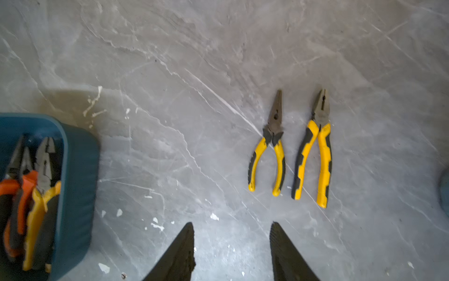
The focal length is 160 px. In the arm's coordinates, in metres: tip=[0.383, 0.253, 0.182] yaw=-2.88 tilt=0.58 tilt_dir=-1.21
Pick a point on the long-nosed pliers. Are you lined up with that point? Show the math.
Long-nosed pliers: at (273, 132)
Going straight down, the gripper lands at: (237, 185)
Error right in the image ~ 0.061 m
Error up in the image ~ 0.083 m
Image right, in the arm's axes = (cos(yaw), sin(yaw)) = (cos(-2.88), sin(-2.88)) = (-0.966, -0.259)
Image up, in the arm's axes = (-sin(yaw), cos(yaw)) = (0.259, -0.966)
Move = error right * image right + error up * image up = 0.061 * (-0.966, -0.259) + 0.083 * (0.259, -0.966) = (-0.037, -0.096) m
Goal = tip + move = (0.383, 0.253) + (-0.037, -0.096) = (0.346, 0.157) m
Distance to move = sqrt((-0.037)**2 + (-0.096)**2) = 0.103 m
Lined up (within 0.02 m)? 0.103 >= 0.02, so no
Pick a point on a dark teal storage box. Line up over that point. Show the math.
Dark teal storage box: at (78, 143)
Going straight down, the gripper lands at: (237, 185)
Error right in the image ~ -0.246 m
Error up in the image ~ 0.063 m
Image right, in the arm's axes = (cos(yaw), sin(yaw)) = (cos(-2.88), sin(-2.88)) = (-0.966, -0.259)
Image up, in the arm's axes = (-sin(yaw), cos(yaw)) = (0.259, -0.966)
Move = error right * image right + error up * image up = -0.246 * (-0.966, -0.259) + 0.063 * (0.259, -0.966) = (0.254, 0.003) m
Goal = tip + move = (0.383, 0.253) + (0.254, 0.003) = (0.637, 0.256) m
Distance to move = sqrt(0.254**2 + 0.003**2) = 0.254 m
Lined up before moving (within 0.02 m)? 0.254 >= 0.02, so no
